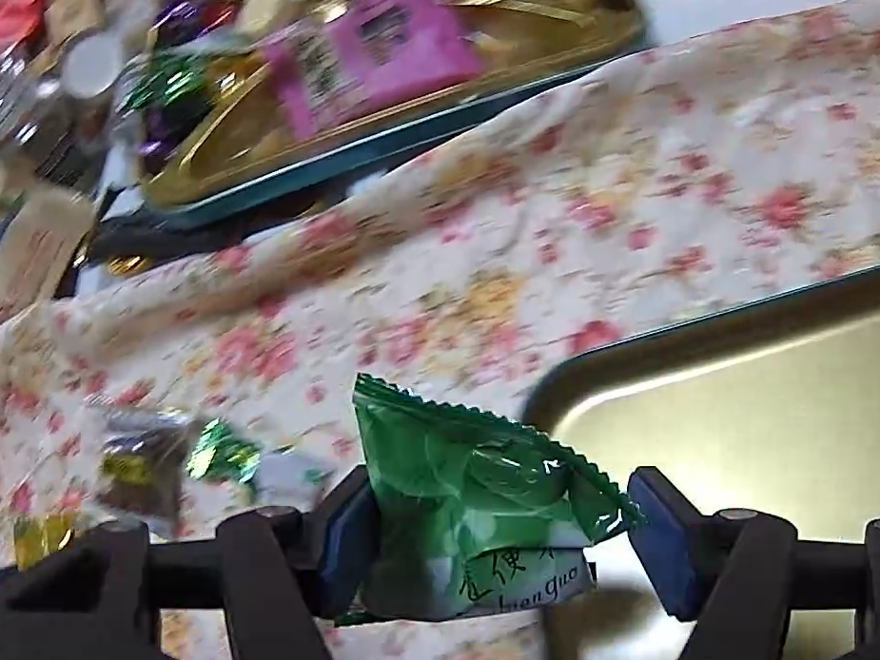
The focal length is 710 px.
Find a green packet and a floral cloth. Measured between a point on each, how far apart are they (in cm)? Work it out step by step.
Green packet: at (489, 510), depth ~ 12.0 cm
Floral cloth: at (742, 163), depth ~ 33.1 cm
Difference in the image plane ~ 15.9 cm
Depth difference = 33.1 - 12.0 = 21.1 cm
Total distance = sqrt(difference in the image plane**2 + depth difference**2) = sqrt(15.9**2 + 21.1**2) = 26.4 cm
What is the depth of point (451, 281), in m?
0.346
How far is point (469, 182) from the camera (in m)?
0.343
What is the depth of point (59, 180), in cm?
44.0
